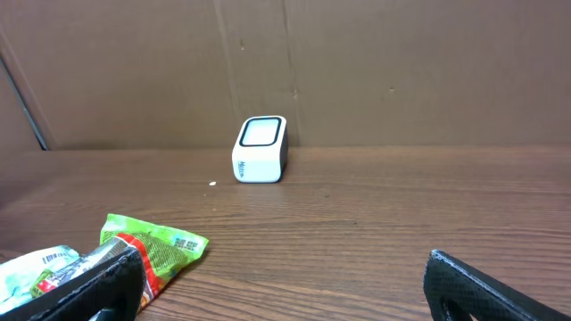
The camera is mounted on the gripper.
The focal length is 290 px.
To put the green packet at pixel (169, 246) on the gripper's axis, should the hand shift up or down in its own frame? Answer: down
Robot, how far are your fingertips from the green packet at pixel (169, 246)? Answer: 30.6 centimeters
